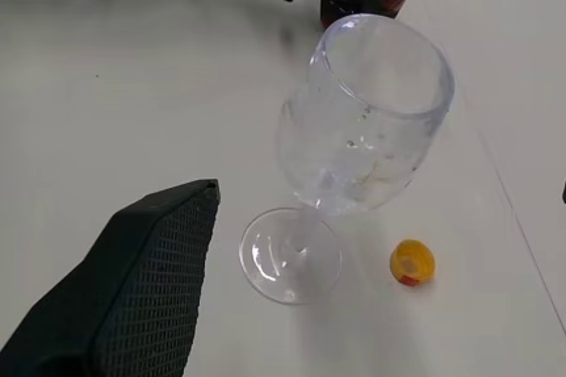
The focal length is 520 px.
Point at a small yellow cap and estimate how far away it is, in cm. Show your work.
Position in the image: (411, 260)
Edge pixels: (413, 239), (413, 285)
Size in pixels = 285 - 239 = 46 px
True size ≈ 3.1 cm
Distance = focal length · true size / size in pixels = 520 · 3.1 / 46 = 35.0 cm
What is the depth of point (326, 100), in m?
0.214
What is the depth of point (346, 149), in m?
0.218
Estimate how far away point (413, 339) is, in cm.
32.7
